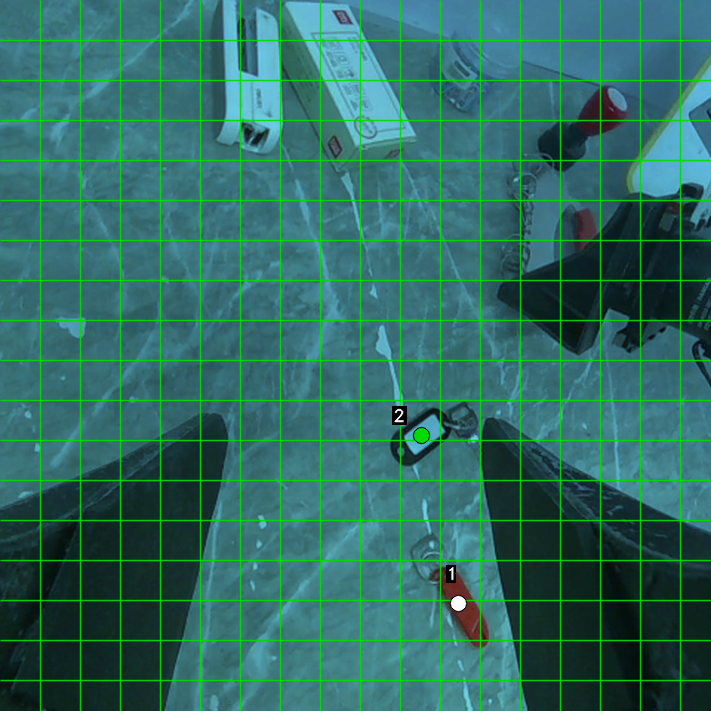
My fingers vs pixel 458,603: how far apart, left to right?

Right 46mm

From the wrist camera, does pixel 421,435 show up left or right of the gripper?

Right

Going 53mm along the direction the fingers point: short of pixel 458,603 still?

No

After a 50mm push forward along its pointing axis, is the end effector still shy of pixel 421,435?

Yes

